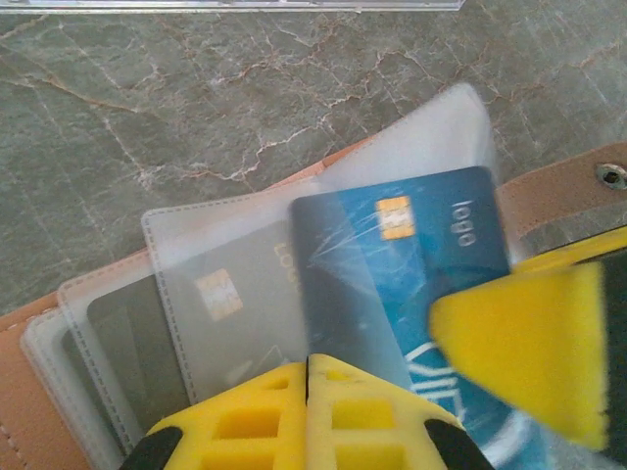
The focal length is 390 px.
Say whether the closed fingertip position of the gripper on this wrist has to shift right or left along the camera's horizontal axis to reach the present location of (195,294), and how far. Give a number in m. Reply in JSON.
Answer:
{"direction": "left", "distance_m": 0.030}

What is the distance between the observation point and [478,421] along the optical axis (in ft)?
0.33

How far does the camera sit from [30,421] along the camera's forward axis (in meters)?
0.08

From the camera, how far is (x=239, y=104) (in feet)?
0.40

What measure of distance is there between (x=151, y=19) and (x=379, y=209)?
9.1 centimetres

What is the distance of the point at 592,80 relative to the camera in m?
0.22

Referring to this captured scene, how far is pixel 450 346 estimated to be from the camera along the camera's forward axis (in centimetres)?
9.7

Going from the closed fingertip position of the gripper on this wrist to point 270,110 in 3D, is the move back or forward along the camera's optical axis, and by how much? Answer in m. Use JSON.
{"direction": "forward", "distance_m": 0.032}

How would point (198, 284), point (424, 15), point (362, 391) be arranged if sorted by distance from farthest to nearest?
point (424, 15), point (198, 284), point (362, 391)

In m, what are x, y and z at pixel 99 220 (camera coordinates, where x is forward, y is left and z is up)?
(0.097, 0.053, 0.004)

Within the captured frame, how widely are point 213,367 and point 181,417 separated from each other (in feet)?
0.09

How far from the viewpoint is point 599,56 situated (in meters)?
0.23

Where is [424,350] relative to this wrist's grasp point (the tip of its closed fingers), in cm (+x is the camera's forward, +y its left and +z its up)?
(0.8, -3.0, 0.4)

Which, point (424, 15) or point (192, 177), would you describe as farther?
point (424, 15)

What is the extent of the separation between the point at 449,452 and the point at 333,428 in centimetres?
1.8

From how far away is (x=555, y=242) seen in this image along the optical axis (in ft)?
0.54

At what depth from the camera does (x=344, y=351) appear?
10.2cm

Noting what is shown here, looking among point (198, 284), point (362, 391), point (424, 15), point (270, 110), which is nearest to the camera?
point (362, 391)

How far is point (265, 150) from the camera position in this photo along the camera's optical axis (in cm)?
12.1

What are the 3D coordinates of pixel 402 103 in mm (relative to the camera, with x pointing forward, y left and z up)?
(151, -37, 52)

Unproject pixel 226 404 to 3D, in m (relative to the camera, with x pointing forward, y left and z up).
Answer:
(0.070, 0.015, -0.031)

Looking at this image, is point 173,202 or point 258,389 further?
point 173,202

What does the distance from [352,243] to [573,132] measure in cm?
16.2

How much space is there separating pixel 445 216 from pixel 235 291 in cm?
6.0

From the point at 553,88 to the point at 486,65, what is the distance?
0.05 meters

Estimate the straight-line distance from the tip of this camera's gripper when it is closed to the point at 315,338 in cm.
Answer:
1.2
